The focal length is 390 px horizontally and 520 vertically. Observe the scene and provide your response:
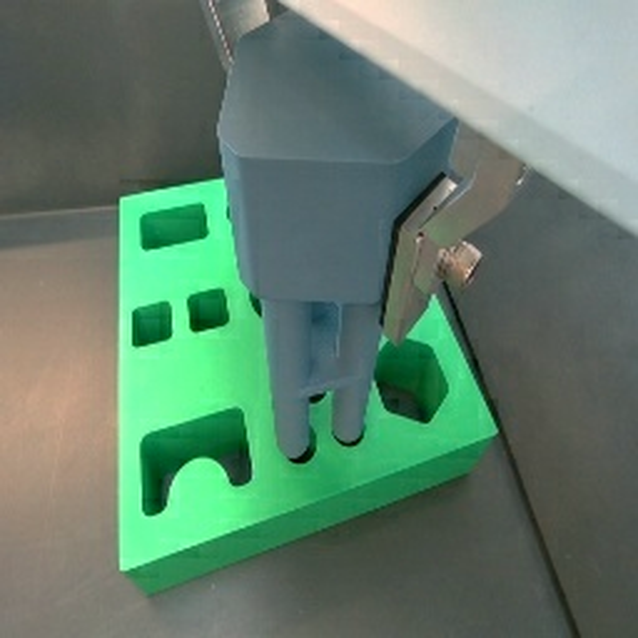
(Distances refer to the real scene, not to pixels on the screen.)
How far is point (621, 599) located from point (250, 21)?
0.987ft

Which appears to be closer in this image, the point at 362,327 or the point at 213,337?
the point at 362,327

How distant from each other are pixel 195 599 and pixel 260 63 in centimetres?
23.0

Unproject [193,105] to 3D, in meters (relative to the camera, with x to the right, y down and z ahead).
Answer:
(-0.114, -0.153, 0.371)

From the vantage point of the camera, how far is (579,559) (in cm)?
24.5

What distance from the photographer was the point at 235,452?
0.276 metres

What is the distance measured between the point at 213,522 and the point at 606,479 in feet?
0.798

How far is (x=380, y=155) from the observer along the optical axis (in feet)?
0.338

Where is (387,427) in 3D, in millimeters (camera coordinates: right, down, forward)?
(48, 51, 245)

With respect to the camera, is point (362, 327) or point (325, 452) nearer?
point (362, 327)

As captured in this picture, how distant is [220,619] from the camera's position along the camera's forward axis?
23.4 centimetres

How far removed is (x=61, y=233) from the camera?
37.4cm

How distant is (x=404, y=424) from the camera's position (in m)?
0.246

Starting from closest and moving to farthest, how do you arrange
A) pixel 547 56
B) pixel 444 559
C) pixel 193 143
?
1. pixel 547 56
2. pixel 444 559
3. pixel 193 143

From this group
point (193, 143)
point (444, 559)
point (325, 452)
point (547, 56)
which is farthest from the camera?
point (193, 143)

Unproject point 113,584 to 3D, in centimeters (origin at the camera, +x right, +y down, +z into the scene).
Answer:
(-12.3, 12.4, 23.9)

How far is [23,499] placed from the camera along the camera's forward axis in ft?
0.846

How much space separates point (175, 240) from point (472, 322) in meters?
0.267

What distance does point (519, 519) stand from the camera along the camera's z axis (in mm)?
273

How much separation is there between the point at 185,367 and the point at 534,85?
0.767 feet

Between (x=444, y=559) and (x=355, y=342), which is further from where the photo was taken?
(x=444, y=559)

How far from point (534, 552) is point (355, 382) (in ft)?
0.585

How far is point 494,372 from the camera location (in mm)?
314
